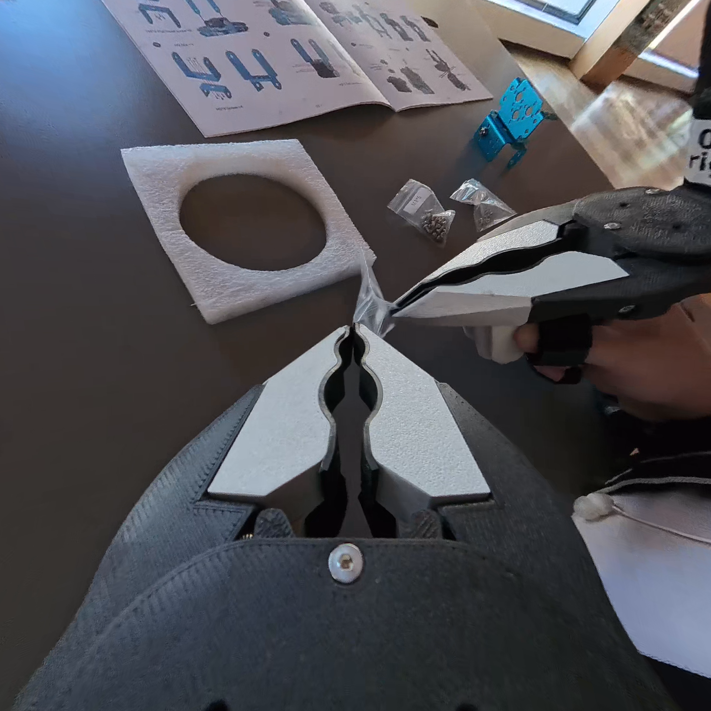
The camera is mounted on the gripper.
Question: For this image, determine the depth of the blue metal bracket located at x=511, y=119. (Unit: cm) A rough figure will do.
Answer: Roughly 33 cm.

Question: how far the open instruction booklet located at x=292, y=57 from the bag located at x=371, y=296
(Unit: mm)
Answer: Looks like 266 mm.

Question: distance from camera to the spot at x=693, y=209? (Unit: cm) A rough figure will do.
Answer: Depth: 14 cm.

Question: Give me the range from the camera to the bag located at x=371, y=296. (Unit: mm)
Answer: Roughly 165 mm from the viewpoint.

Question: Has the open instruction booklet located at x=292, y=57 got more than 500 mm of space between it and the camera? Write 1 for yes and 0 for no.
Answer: 0

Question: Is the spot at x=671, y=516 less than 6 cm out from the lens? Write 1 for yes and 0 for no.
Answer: 0

